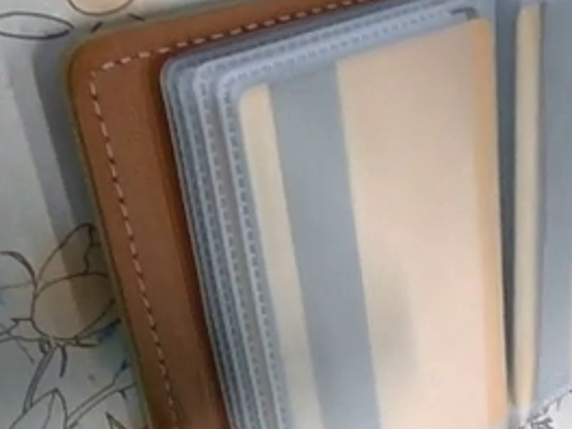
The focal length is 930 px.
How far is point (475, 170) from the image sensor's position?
0.553ft

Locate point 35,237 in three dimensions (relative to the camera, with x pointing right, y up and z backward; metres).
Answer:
(-0.034, -0.004, -0.139)

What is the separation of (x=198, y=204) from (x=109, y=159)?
0.014 m

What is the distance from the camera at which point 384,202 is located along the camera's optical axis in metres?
0.157

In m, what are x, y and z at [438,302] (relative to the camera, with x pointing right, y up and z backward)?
(0.029, -0.016, -0.171)

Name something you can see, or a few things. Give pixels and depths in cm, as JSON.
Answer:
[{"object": "credit cards", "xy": [388, 250], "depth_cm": 16.0}]

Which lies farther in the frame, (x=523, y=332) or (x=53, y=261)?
(x=523, y=332)

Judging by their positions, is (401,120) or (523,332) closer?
(401,120)

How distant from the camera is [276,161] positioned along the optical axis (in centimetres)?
14.2

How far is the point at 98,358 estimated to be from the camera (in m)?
0.149

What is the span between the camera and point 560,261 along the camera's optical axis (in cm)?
19.1

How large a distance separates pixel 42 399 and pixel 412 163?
0.229 ft

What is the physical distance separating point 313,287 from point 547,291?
0.063 metres

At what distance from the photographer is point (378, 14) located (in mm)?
150

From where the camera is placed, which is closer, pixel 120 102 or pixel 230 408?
pixel 120 102

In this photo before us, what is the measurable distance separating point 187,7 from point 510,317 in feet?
0.294

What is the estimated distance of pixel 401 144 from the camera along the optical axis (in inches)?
6.16

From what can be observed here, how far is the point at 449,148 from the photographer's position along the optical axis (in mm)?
163
